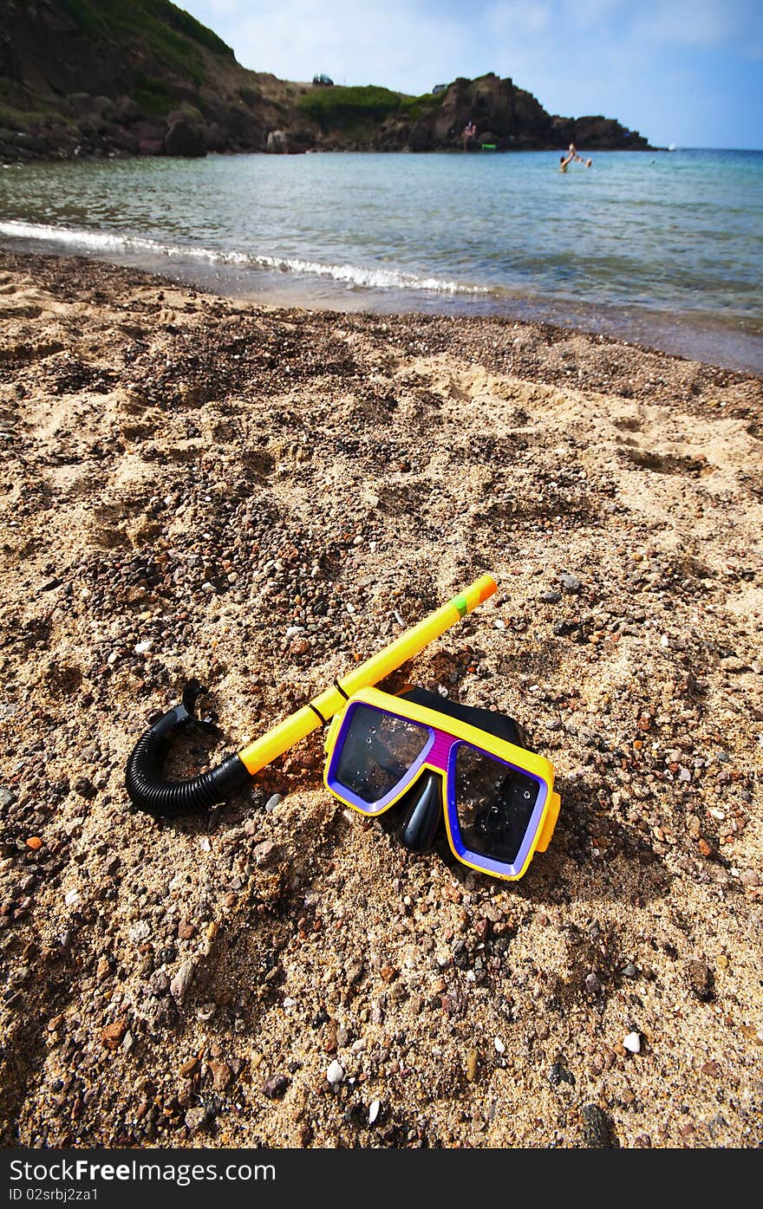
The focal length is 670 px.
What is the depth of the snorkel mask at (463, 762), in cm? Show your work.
Edges: (332, 725), (552, 836)
True size ≈ 17.1 cm
Size in pixels = √((552 - 332)² + (836 - 725)²) = 246 px
Distance = focal length × true size / size in pixels = 670 × 17.1 / 246 = 46.6 cm
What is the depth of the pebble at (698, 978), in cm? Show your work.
Edges: (692, 959), (710, 1002)
True size ≈ 2.9 cm
Size in pixels = √((710 - 692)² + (1002 - 959)²) = 47 px
Distance = focal length × true size / size in pixels = 670 × 2.9 / 47 = 41.3 cm
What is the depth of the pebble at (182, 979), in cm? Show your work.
Edges: (191, 961), (174, 999)
True size ≈ 2.6 cm
Size in pixels = √((191 - 174)² + (999 - 961)²) = 42 px
Distance = focal length × true size / size in pixels = 670 × 2.6 / 42 = 41.5 cm
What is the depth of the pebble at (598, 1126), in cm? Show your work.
Edges: (597, 1105), (597, 1148)
True size ≈ 2.4 cm
Size in pixels = 1148 - 1105 = 43 px
Distance = focal length × true size / size in pixels = 670 × 2.4 / 43 = 37.4 cm
